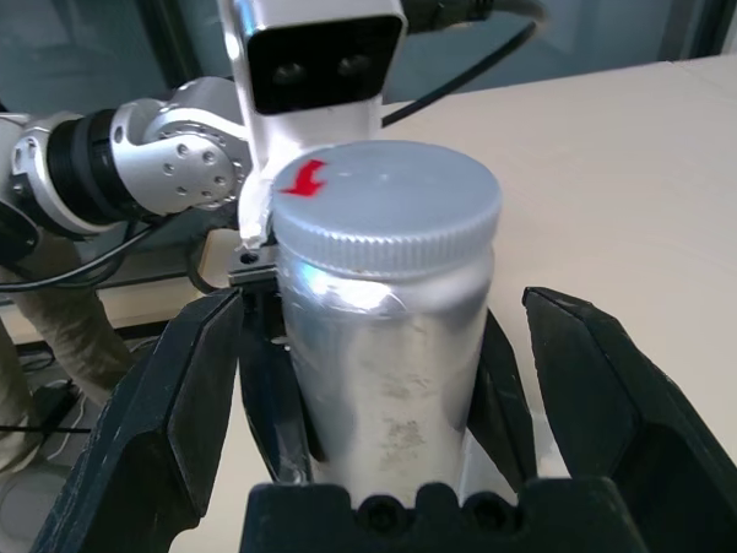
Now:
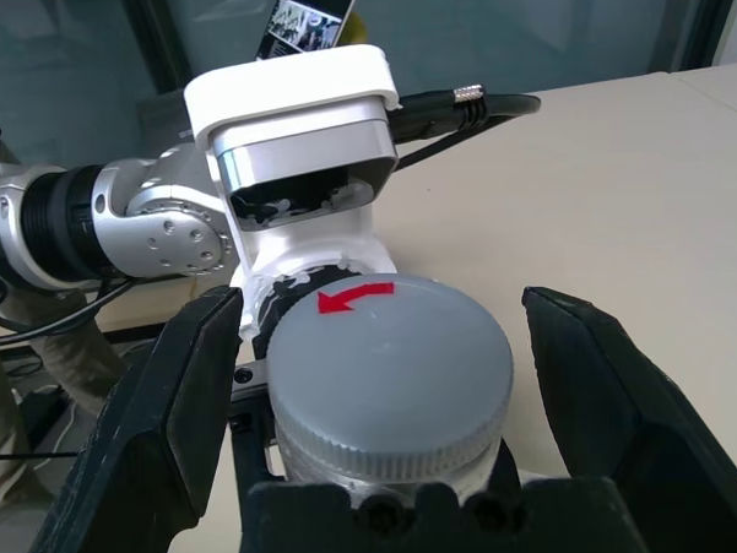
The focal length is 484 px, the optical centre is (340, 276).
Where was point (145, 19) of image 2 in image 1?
[157, 20]
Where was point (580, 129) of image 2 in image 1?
[581, 116]
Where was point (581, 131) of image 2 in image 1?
[582, 119]
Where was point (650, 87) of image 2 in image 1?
[650, 78]
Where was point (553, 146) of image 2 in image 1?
[554, 132]
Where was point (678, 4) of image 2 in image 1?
[679, 4]
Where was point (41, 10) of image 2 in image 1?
[57, 13]
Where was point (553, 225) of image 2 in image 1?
[553, 201]
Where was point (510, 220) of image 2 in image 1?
[511, 197]
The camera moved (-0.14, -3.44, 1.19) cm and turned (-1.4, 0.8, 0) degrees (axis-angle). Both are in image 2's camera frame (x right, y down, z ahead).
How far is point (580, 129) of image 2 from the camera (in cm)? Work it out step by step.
Match in image 1: (581, 116)
Lens distortion: small
Without the rotation = (581, 116) rotated by (1.4, -0.8, 0) degrees = (575, 104)
Shift in y = 104 − 129 = -25 px
Pixels from centre = 104 − 276 = -172 px
Depth = (focal length × move down − pixels from centre × move ahead) / shift = (484 × (-3.44) − (-172) × 1.19) / (-25) = (-1664.96 − (-204.68)) / (-25) = -1460.28 / (-25) = 58.4 cm
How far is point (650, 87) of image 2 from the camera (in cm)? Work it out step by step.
Match in image 1: (650, 78)
Lens distortion: small
Without the rotation = (650, 78) rotated by (1.4, -0.8, 0) degrees = (644, 66)
Shift in y = 66 − 87 = -21 px
Pixels from centre = 66 − 276 = -210 px
Depth = (focal length × move down − pixels from centre × move ahead) / shift = (484 × (-3.44) − (-210) × 1.19) / (-21) = (-1664.96 − (-249.9)) / (-21) = -1415.06 / (-21) = 67.4 cm
